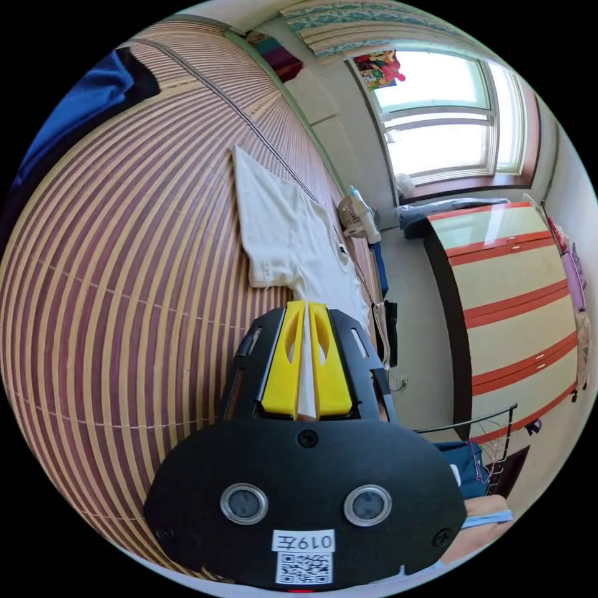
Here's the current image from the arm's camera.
- distance camera point (175, 177)
Measure in m. Leave out the unit.
= 0.111
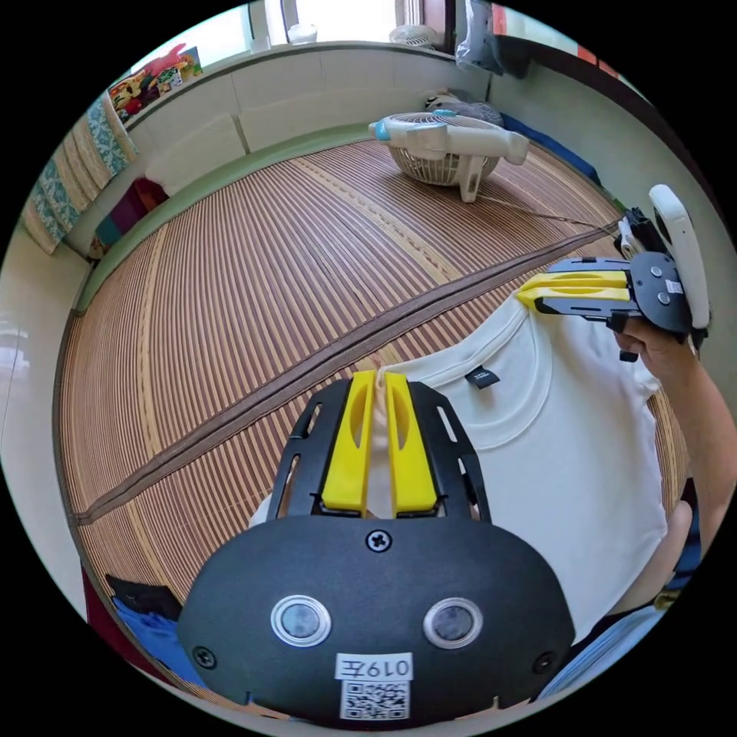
- distance camera point (288, 526)
Measure in m. Leave out the unit.
= 0.048
